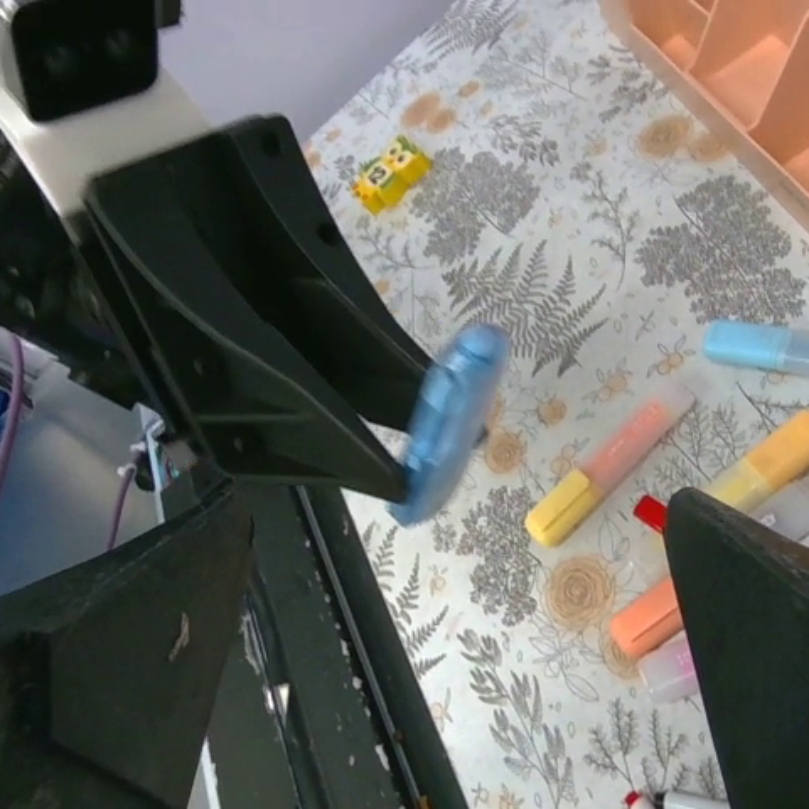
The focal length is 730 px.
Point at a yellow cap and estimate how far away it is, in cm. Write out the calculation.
Pixel: (557, 514)
Edges: (534, 538), (590, 482)
Apparent size = √((590 - 534)² + (538 - 482)²) = 79 px
Real size ≈ 4.4 cm
Depth = focal length · real size / apparent size = 730 · 4.4 / 79 = 40.7 cm
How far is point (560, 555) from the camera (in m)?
0.410
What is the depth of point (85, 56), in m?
0.196
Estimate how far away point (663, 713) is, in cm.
34.4
